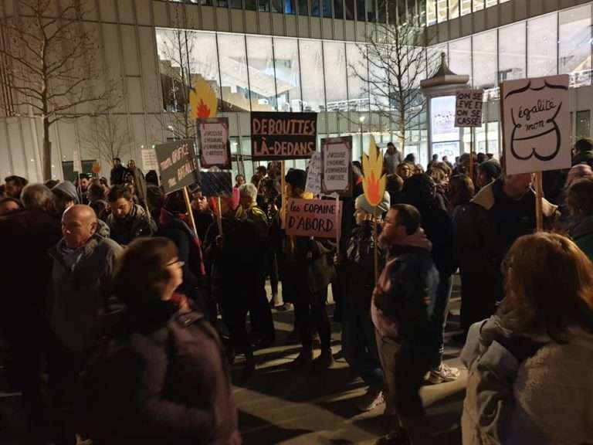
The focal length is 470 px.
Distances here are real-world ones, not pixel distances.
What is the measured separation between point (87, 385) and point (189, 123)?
22.6 m

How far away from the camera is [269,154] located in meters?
5.48

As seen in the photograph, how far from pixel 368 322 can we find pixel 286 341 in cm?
204

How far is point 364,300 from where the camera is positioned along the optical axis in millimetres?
4004

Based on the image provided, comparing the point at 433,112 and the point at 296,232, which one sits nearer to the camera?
the point at 296,232

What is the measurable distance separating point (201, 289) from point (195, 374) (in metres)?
3.31

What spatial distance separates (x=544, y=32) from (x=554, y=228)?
23858mm

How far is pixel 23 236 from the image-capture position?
3732 millimetres

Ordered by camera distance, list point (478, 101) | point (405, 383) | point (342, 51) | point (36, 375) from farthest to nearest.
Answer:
point (342, 51) > point (478, 101) > point (36, 375) > point (405, 383)

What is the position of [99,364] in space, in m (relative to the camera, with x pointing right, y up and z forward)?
(-0.73, -0.52, 1.73)

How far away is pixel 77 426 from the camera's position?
2031 millimetres

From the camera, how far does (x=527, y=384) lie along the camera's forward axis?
164cm

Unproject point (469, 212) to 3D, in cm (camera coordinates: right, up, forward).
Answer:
(177, 10, 481)

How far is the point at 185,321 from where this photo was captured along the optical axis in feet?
6.19

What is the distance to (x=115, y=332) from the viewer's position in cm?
181

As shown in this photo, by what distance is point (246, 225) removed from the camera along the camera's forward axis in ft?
16.1

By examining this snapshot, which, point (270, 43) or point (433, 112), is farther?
point (270, 43)

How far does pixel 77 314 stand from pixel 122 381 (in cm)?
188

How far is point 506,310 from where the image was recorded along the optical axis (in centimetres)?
182

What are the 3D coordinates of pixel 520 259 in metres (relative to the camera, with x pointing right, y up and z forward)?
(0.87, -0.14, 1.80)

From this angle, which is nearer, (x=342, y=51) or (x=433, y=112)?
(x=433, y=112)

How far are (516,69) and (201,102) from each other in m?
24.2

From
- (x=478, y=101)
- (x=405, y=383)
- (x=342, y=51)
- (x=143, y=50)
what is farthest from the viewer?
(x=342, y=51)
